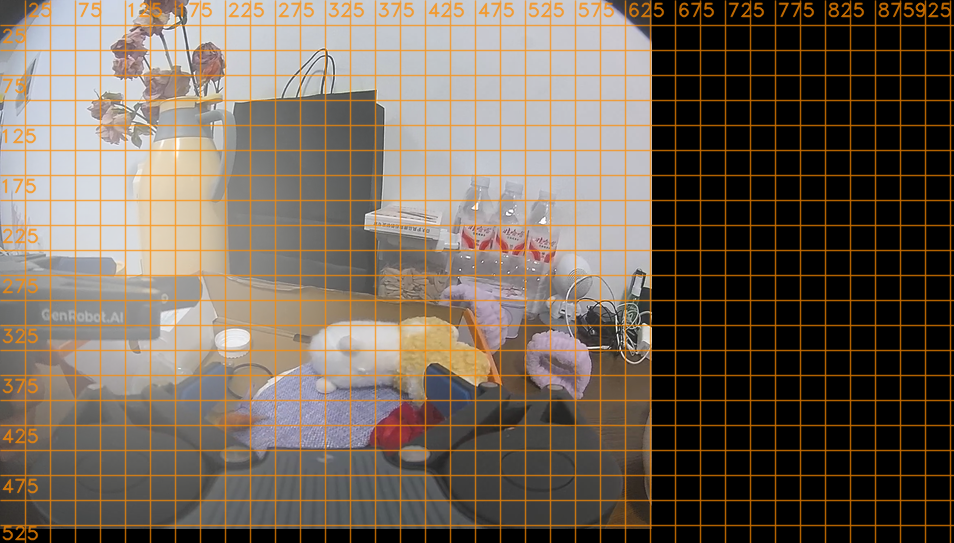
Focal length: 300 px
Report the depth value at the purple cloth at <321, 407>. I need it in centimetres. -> About 21.1 centimetres.
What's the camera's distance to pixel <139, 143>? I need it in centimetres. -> About 44.1 centimetres.
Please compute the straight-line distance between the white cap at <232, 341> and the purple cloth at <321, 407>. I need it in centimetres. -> About 15.3 centimetres.
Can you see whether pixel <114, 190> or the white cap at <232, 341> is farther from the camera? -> Pixel <114, 190>.
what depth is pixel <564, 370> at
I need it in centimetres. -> About 25.5 centimetres.
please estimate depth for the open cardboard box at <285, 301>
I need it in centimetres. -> About 35.6 centimetres.
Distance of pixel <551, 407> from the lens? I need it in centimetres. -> About 7.0 centimetres.
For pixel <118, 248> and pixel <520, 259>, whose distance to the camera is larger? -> Pixel <118, 248>.
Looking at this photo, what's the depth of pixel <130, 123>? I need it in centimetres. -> About 40.4 centimetres.
